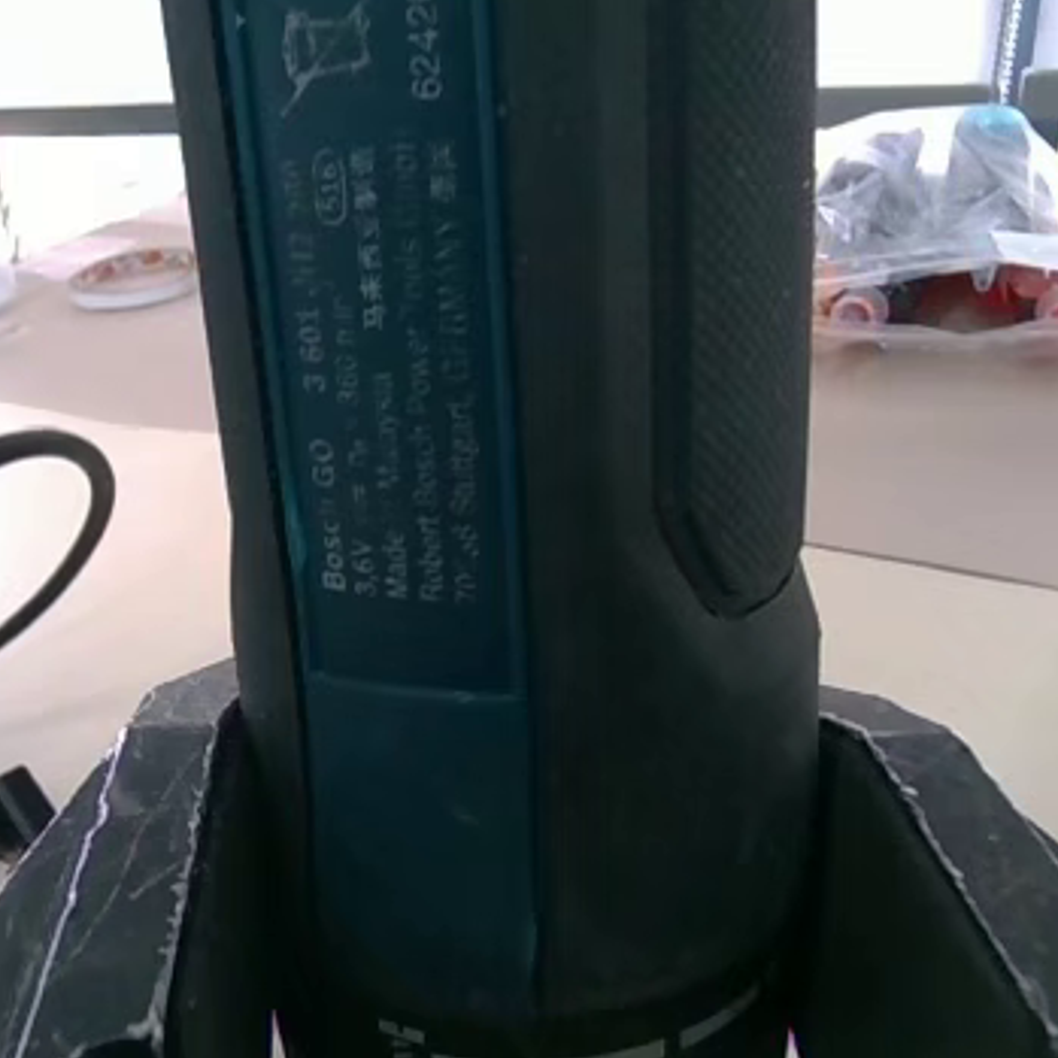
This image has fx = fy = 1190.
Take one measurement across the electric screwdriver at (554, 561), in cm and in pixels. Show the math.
Actual size ≈ 3.3 cm
Edge pixels: (235, 563), (798, 560)
Apparent size = √((798 − 235)² + (563 − 560)²) = 563 px
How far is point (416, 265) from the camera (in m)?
0.060
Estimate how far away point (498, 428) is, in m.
0.061
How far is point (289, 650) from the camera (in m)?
0.069
